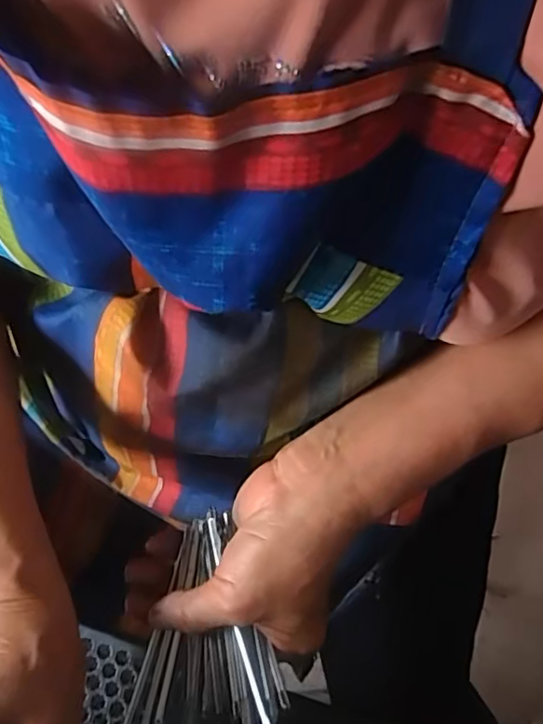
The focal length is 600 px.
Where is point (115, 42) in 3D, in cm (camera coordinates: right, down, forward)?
(-4.5, -9.0, 18.2)

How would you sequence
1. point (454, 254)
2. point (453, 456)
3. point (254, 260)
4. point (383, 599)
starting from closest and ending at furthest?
point (254, 260) → point (454, 254) → point (453, 456) → point (383, 599)

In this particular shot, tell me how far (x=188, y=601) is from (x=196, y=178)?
0.199 meters

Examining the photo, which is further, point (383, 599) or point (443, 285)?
point (383, 599)

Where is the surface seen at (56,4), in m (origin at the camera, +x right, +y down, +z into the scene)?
(-0.060, -0.097, 0.174)

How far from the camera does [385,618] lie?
42.7 cm

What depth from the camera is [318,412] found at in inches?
12.19

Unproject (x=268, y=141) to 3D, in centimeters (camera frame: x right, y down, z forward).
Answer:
(-0.1, -5.7, 16.7)

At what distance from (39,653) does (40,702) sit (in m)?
0.020

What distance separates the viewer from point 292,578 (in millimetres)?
262

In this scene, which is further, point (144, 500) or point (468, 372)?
point (144, 500)

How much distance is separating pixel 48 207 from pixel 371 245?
0.378 ft

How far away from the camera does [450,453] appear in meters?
0.279

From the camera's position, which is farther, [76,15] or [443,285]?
[443,285]

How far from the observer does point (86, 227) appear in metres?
0.225

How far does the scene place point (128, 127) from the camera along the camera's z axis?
156mm

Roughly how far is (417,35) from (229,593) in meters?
0.221

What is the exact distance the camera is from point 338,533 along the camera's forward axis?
266mm

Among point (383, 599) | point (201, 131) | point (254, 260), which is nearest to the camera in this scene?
point (201, 131)

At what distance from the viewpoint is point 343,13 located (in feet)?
0.542

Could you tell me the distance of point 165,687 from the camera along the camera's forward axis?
28.6 cm

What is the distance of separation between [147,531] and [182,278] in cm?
35.1

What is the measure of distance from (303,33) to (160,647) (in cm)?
27.4
